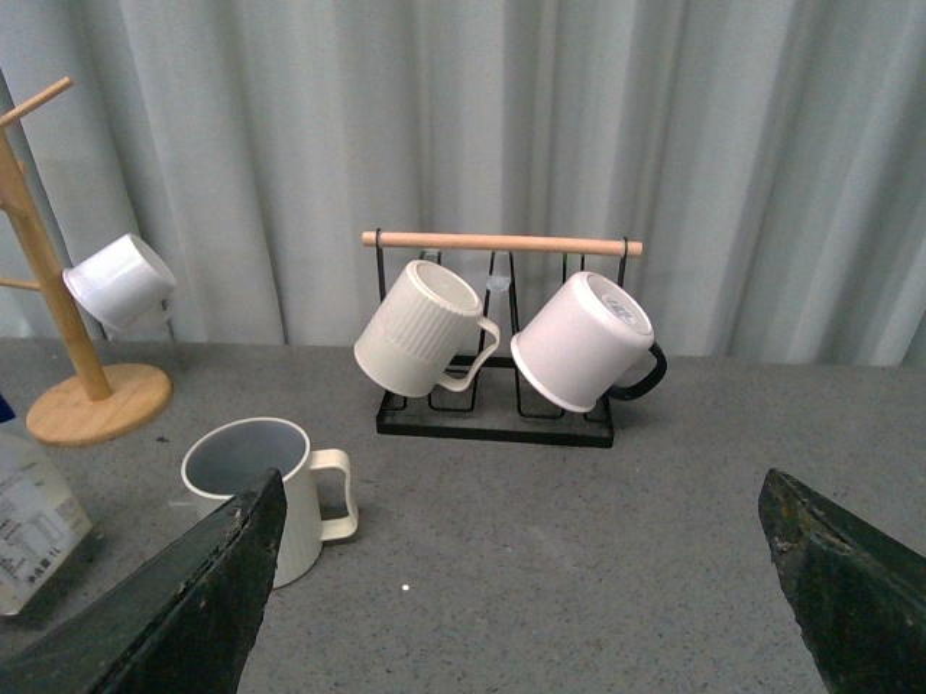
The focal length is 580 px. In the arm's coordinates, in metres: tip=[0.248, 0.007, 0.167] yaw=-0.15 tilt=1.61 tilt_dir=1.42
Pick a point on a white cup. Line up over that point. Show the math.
White cup: pixel (589, 333)
Where the gripper would land: below the picture
Error right in the picture ~ 0.085 m
Error up in the picture ~ 0.329 m
Picture right, in the arm's axes = (cos(yaw), sin(yaw)) = (cos(-0.15), sin(-0.15)) = (0.989, -0.149)
Picture up, in the arm's axes = (-sin(yaw), cos(yaw)) = (0.149, 0.989)
Move = error right * picture right + error up * picture up = 0.085 * (0.989, -0.149) + 0.329 * (0.149, 0.989) = (0.133, 0.313) m
New position = tip + move = (0.248, 0.007) + (0.133, 0.313) = (0.381, 0.320) m
Length of the move = sqrt(0.133**2 + 0.313**2) = 0.340 m
Lined up to begin with (within 0.02 m)? 0.340 >= 0.02, so no
